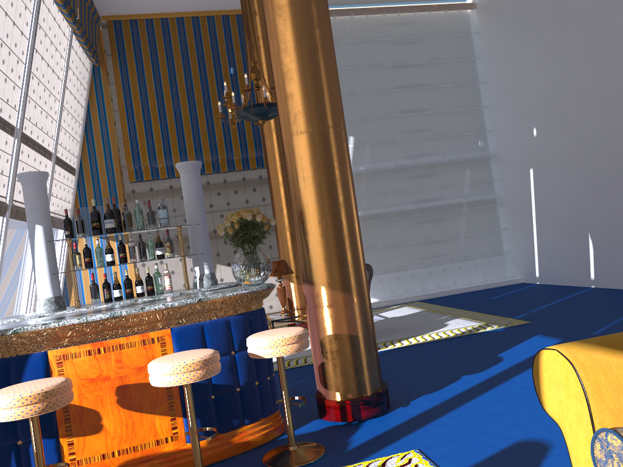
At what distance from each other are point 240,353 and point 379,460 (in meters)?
1.14

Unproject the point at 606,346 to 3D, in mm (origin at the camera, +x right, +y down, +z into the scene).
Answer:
(936, 355, 1781)

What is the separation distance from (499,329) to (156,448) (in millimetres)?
4423

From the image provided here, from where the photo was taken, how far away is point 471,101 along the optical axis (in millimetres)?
10911

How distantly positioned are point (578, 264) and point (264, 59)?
613 cm

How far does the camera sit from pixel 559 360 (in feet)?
5.80

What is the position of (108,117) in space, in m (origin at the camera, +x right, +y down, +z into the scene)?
(-3.81, -2.16, 9.59)

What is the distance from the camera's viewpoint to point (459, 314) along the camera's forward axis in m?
7.84

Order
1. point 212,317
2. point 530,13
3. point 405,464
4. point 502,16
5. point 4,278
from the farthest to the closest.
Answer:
point 4,278, point 502,16, point 530,13, point 212,317, point 405,464

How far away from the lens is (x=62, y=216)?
14.5 ft

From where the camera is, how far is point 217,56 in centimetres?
991

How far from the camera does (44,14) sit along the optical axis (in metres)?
6.95

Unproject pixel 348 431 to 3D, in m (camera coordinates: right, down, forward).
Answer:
(0.18, 1.32, 3.69)

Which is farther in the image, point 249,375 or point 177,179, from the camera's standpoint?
point 177,179

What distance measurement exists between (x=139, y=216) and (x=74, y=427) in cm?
185

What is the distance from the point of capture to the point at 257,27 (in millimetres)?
8425

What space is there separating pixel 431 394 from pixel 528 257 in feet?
22.8

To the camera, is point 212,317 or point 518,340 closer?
point 212,317

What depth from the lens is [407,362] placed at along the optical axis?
542cm

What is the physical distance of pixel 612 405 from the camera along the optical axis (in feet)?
5.44

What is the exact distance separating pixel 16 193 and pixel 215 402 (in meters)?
4.77

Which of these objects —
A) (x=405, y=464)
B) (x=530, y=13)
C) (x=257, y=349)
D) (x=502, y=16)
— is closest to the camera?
(x=405, y=464)
